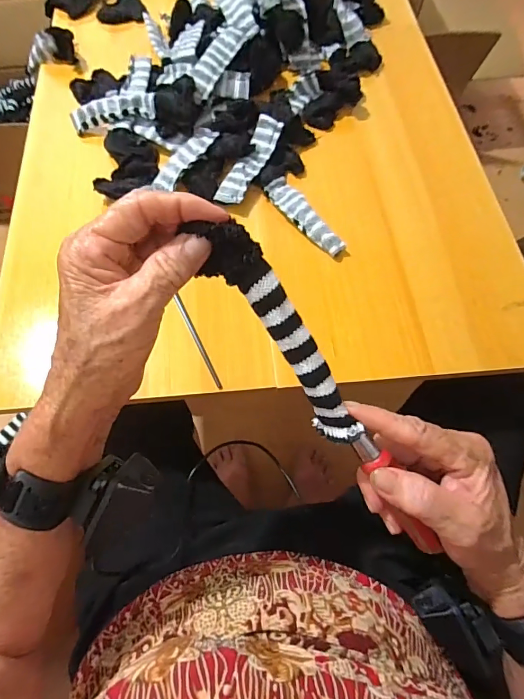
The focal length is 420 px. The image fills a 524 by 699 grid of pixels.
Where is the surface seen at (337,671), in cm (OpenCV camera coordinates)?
(4.8, 20.7, 27.1)

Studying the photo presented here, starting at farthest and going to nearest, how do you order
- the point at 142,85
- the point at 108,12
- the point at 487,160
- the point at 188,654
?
the point at 487,160 → the point at 108,12 → the point at 142,85 → the point at 188,654

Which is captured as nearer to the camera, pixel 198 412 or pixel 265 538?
pixel 265 538

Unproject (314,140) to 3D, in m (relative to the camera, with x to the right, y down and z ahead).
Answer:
(0.070, -0.282, 0.569)

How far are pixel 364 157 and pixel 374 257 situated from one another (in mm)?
165

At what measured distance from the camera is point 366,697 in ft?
0.818

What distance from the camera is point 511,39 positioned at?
41.24 inches

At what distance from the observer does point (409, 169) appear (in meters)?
0.552

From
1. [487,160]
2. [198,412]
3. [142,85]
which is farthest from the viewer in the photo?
[487,160]

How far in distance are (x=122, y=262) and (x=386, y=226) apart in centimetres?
37.3

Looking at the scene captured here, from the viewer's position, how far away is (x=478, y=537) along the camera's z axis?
0.805ft

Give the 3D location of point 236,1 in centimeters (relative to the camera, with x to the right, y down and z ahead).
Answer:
(-3.6, -48.0, 57.9)

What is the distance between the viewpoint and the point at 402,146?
1.876ft

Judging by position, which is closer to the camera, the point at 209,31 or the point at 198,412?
the point at 209,31

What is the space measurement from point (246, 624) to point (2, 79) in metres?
1.631

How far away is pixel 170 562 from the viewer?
0.417 meters

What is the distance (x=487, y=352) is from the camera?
446mm

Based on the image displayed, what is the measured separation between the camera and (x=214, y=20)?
1.923 feet

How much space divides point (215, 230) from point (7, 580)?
242mm

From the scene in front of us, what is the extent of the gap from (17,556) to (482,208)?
1.904 ft

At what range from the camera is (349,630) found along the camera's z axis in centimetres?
30.4

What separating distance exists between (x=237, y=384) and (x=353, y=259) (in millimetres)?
200

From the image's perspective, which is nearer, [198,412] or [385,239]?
[385,239]
